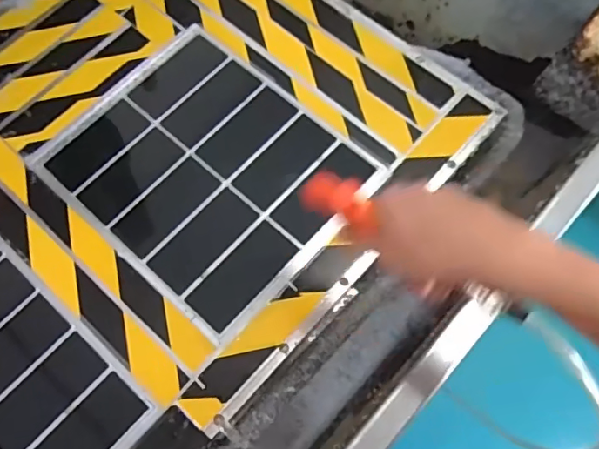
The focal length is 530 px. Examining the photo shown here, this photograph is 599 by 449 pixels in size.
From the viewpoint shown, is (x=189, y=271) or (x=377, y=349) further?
(x=377, y=349)

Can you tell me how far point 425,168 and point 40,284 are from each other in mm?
463

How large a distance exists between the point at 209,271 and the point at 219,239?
0.039m

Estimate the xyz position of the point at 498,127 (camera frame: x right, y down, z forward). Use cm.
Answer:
(24.5, -12.1, 71.4)

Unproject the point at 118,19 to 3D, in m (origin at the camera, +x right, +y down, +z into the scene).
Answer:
(-0.243, -0.272, 0.687)

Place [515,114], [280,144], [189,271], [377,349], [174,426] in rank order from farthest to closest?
[377,349] → [515,114] → [280,144] → [189,271] → [174,426]

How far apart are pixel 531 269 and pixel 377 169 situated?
32.0 cm

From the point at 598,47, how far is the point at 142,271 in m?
0.569

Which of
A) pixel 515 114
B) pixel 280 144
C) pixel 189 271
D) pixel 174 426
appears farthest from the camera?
pixel 515 114

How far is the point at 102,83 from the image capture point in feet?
2.119

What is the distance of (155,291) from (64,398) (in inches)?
5.67

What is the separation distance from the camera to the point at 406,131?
66.7 cm

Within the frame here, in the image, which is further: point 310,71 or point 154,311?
point 310,71

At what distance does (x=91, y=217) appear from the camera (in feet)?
1.914

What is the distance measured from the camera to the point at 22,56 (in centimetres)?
64.3

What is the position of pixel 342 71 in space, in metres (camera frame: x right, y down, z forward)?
(0.050, -0.193, 0.694)

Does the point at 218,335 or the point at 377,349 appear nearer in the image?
the point at 218,335

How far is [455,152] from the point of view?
25.99 inches

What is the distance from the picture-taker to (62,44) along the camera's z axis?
66.3cm

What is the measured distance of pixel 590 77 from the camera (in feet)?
2.268

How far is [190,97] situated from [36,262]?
0.904 feet

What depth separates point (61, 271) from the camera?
1.808ft

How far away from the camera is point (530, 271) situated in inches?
13.45
